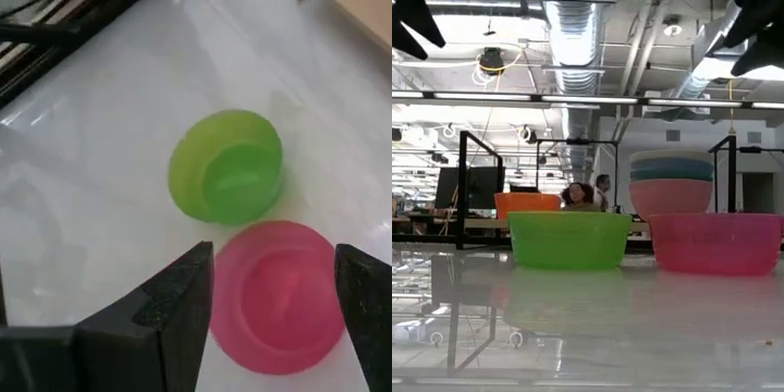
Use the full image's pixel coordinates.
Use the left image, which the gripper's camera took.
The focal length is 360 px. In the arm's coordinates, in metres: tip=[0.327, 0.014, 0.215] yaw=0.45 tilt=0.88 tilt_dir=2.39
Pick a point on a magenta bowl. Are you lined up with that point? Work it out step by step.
Magenta bowl: pixel (278, 293)
Spot straight below the gripper: (360, 326)
Gap right in the image ≈ -0.067 m
Gap up in the image ≈ 0.030 m
Image right, in the arm's axes = (cos(yaw), sin(yaw)) = (cos(0.45), sin(0.45)) = (0.900, 0.435)
Image up, in the arm's axes = (-sin(yaw), cos(yaw)) = (-0.435, 0.900)
Move = gap right × image right + gap up × image up = -0.067 × (0.900, 0.435) + 0.030 × (-0.435, 0.900) = (-0.073, -0.002) m
New position = tip + move = (0.327, 0.014) + (-0.073, -0.002) = (0.254, 0.012) m
Distance to move = √((-0.073)² + (-0.002)²) = 0.073 m
Lined up (within 0.02 m)? 0.073 ≥ 0.02, so no
